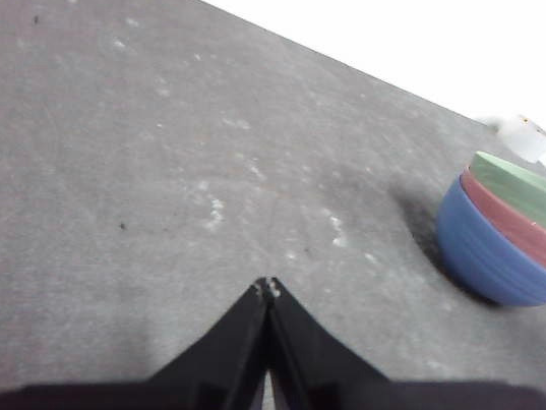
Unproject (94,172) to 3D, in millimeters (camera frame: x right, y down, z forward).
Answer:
(-124, -23, 320)

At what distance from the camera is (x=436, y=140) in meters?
0.805

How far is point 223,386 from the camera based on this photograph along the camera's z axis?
0.248ft

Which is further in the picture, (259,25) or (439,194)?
(259,25)

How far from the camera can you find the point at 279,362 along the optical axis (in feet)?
0.329

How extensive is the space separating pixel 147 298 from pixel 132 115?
0.192m

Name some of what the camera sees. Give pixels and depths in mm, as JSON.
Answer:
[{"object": "small white roll", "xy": [524, 137], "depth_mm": 1042}]

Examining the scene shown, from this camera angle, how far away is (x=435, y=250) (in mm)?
488

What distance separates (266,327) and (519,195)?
0.342 meters

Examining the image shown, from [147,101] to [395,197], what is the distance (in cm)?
29.5

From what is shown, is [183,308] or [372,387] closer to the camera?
[372,387]

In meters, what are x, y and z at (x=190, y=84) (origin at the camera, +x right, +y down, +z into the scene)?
(-0.089, -0.130, 0.499)

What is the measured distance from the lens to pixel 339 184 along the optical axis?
0.495 m

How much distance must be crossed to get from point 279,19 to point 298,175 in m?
0.463

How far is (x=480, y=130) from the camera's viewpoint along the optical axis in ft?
3.453

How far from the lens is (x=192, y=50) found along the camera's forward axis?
1.889 feet

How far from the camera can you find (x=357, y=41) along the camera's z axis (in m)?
0.885

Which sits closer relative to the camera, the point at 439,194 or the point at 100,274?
the point at 100,274
